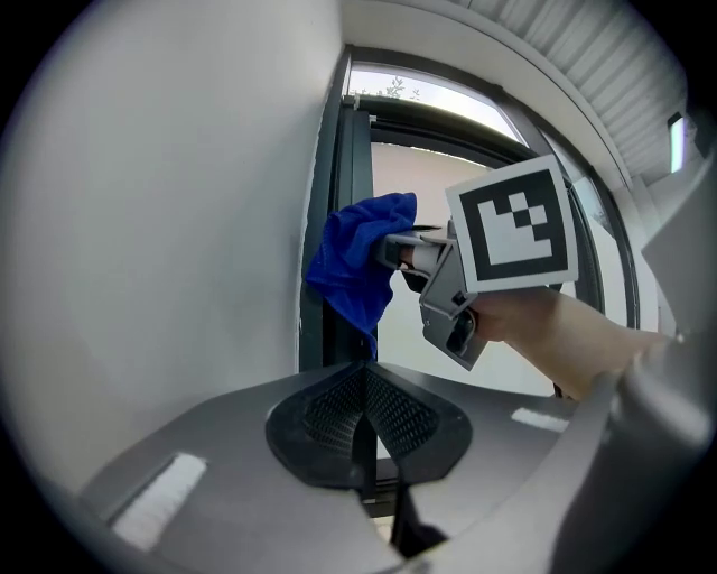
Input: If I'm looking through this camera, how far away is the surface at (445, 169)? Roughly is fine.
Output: 36 cm or so.
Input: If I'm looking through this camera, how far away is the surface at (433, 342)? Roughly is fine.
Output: 15 cm or so.
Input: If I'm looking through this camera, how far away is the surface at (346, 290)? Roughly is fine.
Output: 17 cm or so.
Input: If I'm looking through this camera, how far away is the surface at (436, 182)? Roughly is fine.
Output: 35 cm or so.
